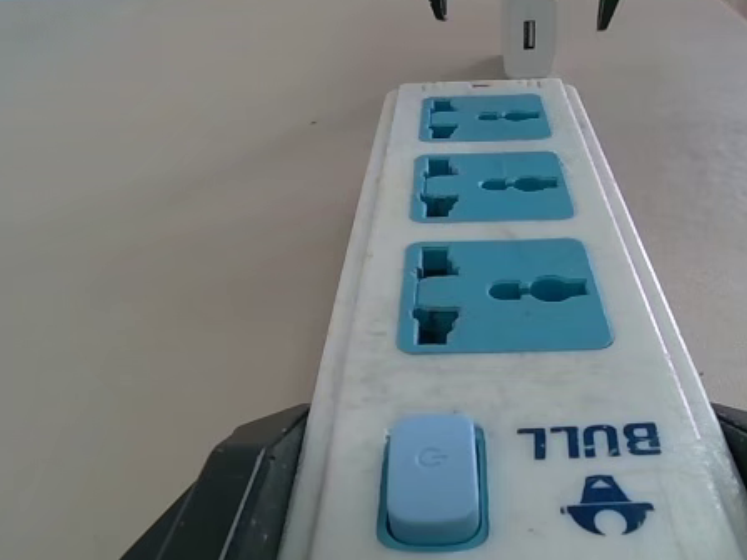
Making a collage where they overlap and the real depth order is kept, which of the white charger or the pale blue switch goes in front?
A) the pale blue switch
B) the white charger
A
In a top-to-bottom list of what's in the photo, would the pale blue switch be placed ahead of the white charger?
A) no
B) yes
A
